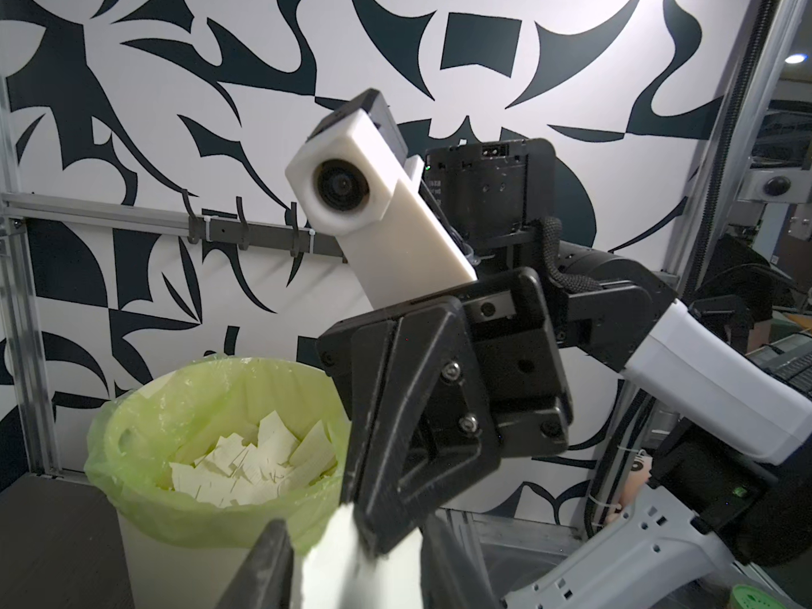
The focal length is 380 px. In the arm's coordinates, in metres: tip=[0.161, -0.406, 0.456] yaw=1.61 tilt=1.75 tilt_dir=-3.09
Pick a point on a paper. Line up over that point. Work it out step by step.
Paper: pixel (341, 599)
Where the gripper would land: (347, 565)
Offset right in the picture: about -0.001 m
Offset up in the picture: about -0.005 m
Picture right, in the arm's axes = (cos(yaw), sin(yaw)) = (cos(1.61), sin(1.61)) = (-0.039, 0.999)
Picture up, in the arm's axes = (-sin(yaw), cos(yaw)) = (-0.999, -0.039)
Move = offset right * picture right + offset up * picture up = -0.001 * (-0.039, 0.999) + (-0.005) * (-0.999, -0.039) = (0.005, -0.001) m
Target = tip + move = (0.161, -0.406) + (0.005, -0.001) = (0.166, -0.407) m
Distance to move = sqrt(0.005^2 + (-0.001)^2) = 0.005 m
Lined up to begin with (within 0.02 m)? 0.005 < 0.02, so yes
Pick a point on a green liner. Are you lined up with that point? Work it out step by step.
Green liner: pixel (204, 408)
Where the gripper would land: (347, 565)
Offset right in the picture: about -0.169 m
Offset up in the picture: about 0.361 m
Picture right, in the arm's axes = (cos(yaw), sin(yaw)) = (cos(1.61), sin(1.61)) = (-0.039, 0.999)
Picture up, in the arm's axes = (-sin(yaw), cos(yaw)) = (-0.999, -0.039)
Move = offset right * picture right + offset up * picture up = -0.169 * (-0.039, 0.999) + 0.361 * (-0.999, -0.039) = (-0.354, -0.183) m
Target = tip + move = (0.161, -0.406) + (-0.354, -0.183) = (-0.193, -0.589) m
Distance to move = sqrt((-0.354)^2 + (-0.183)^2) = 0.399 m
Lined up (within 0.02 m)? 0.399 >= 0.02, so no
